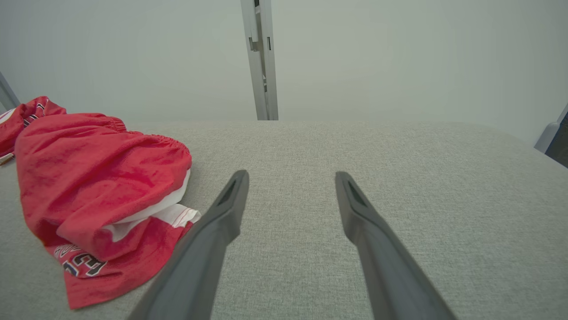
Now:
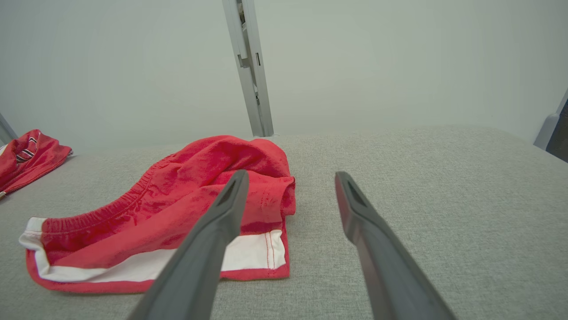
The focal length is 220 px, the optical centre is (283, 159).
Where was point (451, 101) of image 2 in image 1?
[455, 101]
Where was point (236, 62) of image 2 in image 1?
[247, 45]
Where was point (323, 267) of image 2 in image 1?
[325, 237]
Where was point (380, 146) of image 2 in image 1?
[385, 135]
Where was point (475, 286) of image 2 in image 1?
[467, 262]
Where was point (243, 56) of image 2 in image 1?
[254, 39]
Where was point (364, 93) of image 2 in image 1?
[371, 86]
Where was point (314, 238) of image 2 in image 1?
[318, 211]
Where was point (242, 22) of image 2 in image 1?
[256, 5]
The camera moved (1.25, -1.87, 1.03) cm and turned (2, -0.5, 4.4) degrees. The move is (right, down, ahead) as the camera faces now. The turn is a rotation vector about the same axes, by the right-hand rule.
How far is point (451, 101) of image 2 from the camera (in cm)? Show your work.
Same point in image 1: (455, 101)
Lens distortion: small
Without the rotation = (455, 101) rotated by (-2, 0.5, -4.4) degrees = (452, 96)
Parallax in y = 96 - 101 = -5 px, too small to triangulate
Estimated depth: about 66.9 cm
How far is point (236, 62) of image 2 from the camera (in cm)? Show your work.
Same point in image 1: (247, 45)
Lens distortion: small
Without the rotation = (247, 45) rotated by (-2, 0.5, -4.4) degrees = (241, 58)
Parallax in x = 241 - 236 = 5 px, too small to triangulate
Estimated depth: about 65.4 cm
